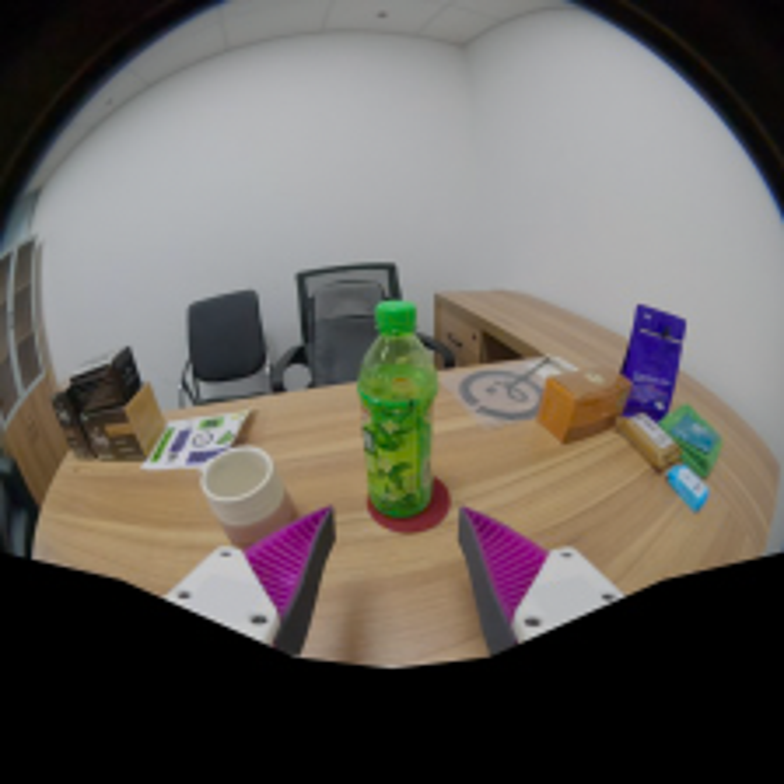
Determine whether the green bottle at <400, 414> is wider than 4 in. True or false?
False
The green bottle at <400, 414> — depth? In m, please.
0.219
